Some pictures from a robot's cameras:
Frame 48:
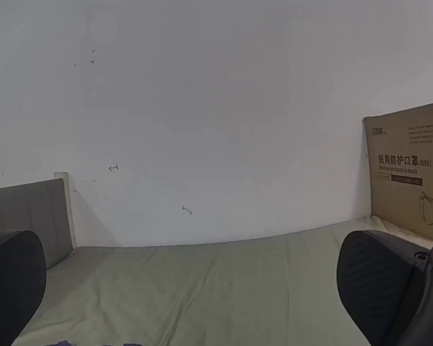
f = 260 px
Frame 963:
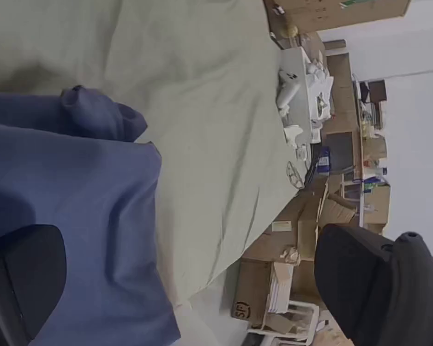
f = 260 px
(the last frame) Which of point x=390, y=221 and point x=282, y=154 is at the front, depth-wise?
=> point x=282, y=154
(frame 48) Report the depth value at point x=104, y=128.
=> 116.8 cm
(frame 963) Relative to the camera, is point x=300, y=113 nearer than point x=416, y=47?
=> yes
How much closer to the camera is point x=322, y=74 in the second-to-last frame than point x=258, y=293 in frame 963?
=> 36.3 cm
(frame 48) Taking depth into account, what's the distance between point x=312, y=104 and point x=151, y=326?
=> 110.9 cm
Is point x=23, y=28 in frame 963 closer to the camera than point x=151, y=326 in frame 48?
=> yes
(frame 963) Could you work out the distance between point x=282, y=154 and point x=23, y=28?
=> 59.3 cm
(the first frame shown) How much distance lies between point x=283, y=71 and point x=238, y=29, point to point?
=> 30.8 cm
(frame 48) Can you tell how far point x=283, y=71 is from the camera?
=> 116.2 cm
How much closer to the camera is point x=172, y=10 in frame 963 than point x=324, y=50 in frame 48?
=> 90.7 cm
